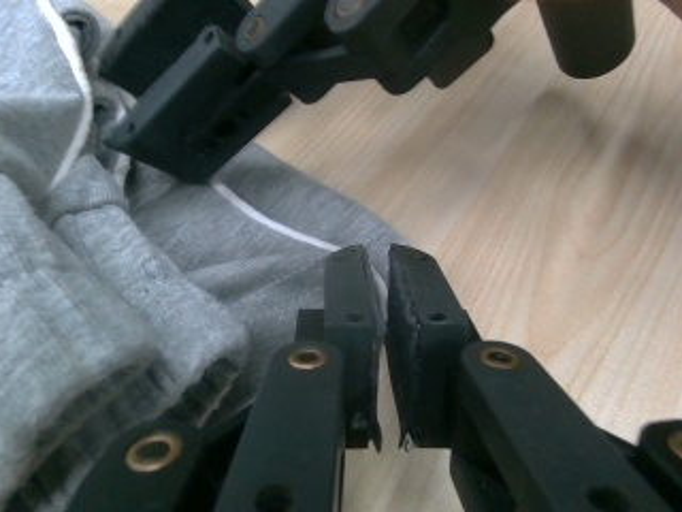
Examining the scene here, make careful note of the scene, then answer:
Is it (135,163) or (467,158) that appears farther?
(467,158)

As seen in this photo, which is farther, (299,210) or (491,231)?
(491,231)

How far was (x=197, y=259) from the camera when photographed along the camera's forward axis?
0.094m

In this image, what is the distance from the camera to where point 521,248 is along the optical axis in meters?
0.141

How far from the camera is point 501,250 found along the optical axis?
0.459 ft

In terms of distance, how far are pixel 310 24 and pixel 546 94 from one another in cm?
12.7

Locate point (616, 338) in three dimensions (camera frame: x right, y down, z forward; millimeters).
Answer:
(78, 23, 131)

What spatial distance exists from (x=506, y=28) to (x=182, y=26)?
140 millimetres

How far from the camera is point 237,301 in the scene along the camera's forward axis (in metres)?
0.092

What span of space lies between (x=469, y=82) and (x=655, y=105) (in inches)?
2.99

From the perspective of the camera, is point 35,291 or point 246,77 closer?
point 35,291

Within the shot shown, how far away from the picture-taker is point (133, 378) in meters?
0.067

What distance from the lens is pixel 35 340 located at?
62mm

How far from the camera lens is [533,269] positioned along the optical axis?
0.453ft

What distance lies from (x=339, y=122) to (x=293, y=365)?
0.354 feet

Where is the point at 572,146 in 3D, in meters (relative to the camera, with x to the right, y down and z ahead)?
(0.082, -0.039, 0.165)

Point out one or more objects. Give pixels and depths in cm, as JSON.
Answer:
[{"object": "garment", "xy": [9, 265], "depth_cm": 6.5}]

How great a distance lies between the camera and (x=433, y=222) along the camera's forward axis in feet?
0.463
